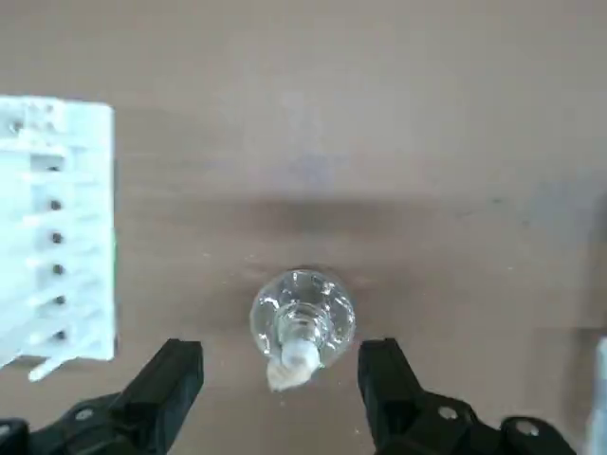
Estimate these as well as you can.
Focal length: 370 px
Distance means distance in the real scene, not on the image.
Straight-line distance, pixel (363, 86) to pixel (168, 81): 15.2 centimeters.
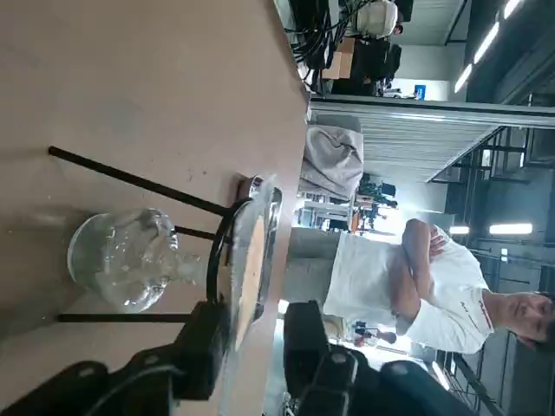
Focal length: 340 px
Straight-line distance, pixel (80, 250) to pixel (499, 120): 93.5 centimeters.
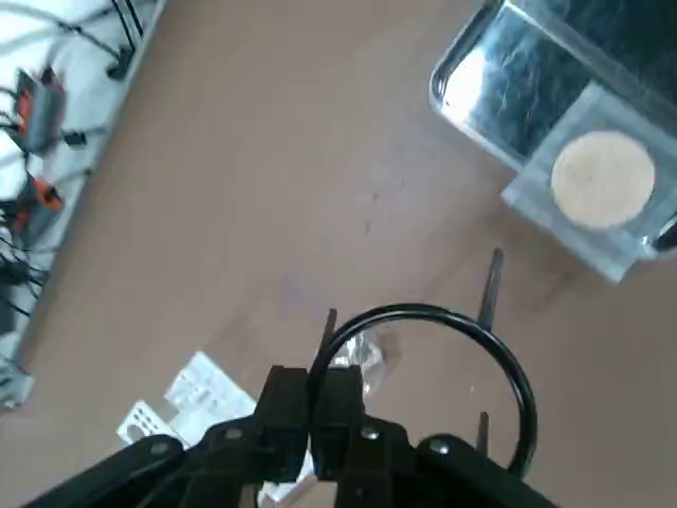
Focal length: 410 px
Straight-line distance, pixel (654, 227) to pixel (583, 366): 15.1 centimeters.
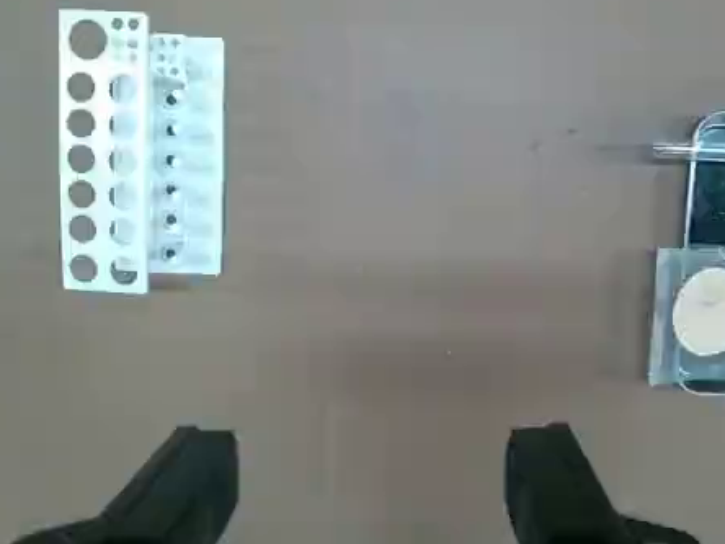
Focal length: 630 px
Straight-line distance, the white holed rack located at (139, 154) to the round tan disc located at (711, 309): 51.5 centimeters.
